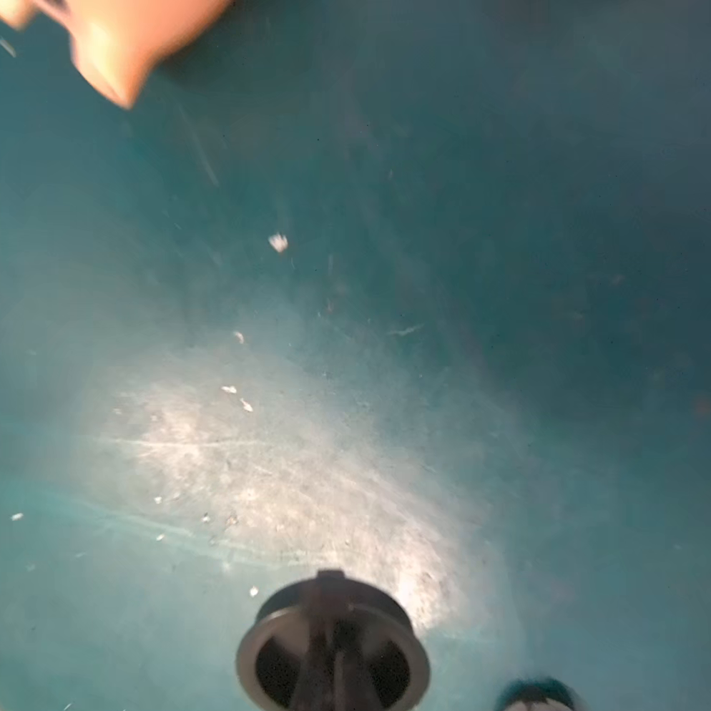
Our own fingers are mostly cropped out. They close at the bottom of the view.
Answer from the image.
- Work out how far the gripper fingertips are from the dark plug near (266, 639).
- 0.5 inches
